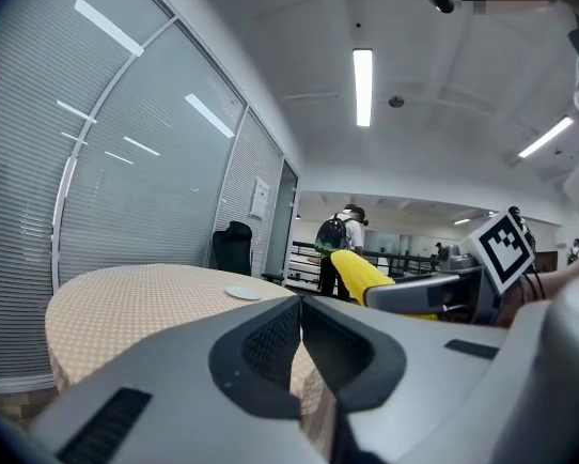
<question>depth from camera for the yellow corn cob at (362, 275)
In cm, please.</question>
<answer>approximately 17.9 cm</answer>
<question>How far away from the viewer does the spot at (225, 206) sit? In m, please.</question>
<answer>approximately 1.461 m</answer>
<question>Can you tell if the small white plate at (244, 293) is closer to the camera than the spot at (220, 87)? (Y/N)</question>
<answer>Y</answer>
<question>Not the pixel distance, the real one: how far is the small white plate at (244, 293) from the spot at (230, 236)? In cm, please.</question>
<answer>approximately 74.9 cm</answer>
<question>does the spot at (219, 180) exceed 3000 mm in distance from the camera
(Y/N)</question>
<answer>N</answer>
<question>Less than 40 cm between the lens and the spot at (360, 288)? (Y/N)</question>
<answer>Y</answer>
